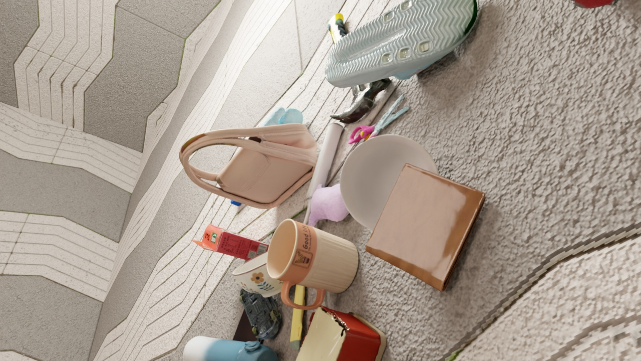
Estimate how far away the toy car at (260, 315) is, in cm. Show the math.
Opposite edges: (242, 289), (262, 340)
Physical size ≈ 9.5 cm
Size in the image = √((262 − 242)² + (340 − 289)²) = 55 px
Focal length ≈ 460 px
Depth = focal length × physical size ÷ size in the image = 460 × 9.5 ÷ 55 = 79.5 cm
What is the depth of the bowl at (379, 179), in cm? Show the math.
Opposite edges: (348, 211), (423, 146)
Physical size ≈ 12.4 cm
Size in the image = √((423 − 348)² + (211 − 146)²) = 99 px
Depth = focal length × physical size ÷ size in the image = 460 × 12.4 ÷ 99 = 57.6 cm
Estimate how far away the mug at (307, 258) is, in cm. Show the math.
Opposite edges: (268, 249), (352, 282)
Physical size ≈ 12.8 cm
Size in the image = √((352 − 268)² + (282 − 249)²) = 90 px
Depth = focal length × physical size ÷ size in the image = 460 × 12.8 ÷ 90 = 65.4 cm
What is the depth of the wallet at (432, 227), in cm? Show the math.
Opposite edges: (446, 178), (404, 270)
Physical size ≈ 11.3 cm
Size in the image = √((446 − 404)² + (270 − 178)²) = 101 px
Depth = focal length × physical size ÷ size in the image = 460 × 11.3 ÷ 101 = 51.5 cm
